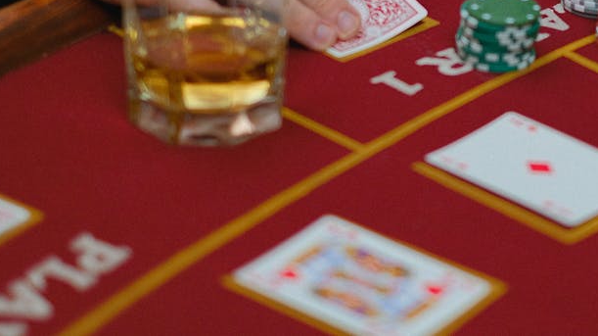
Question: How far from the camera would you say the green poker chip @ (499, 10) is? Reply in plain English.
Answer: The depth is 88.4 cm.

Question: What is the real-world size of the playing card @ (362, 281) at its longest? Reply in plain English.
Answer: around 9.8 cm

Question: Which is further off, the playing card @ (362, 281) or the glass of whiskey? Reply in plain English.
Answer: The glass of whiskey sits farther back.

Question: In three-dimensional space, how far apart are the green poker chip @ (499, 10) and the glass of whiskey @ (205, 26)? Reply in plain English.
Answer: Somewhere around 14.3 cm.

